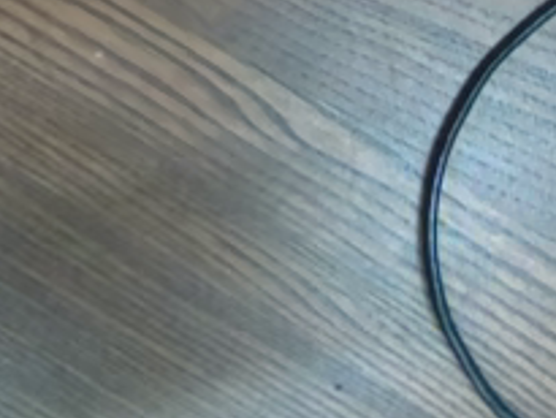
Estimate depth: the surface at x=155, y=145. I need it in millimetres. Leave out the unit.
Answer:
300
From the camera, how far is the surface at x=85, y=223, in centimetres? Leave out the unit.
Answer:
30.1
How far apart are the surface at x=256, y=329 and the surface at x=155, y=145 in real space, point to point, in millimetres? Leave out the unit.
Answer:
72
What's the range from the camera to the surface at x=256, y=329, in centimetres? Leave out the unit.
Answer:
30.8
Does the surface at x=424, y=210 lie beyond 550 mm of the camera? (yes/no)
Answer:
no
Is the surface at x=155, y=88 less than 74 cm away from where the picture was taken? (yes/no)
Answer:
yes
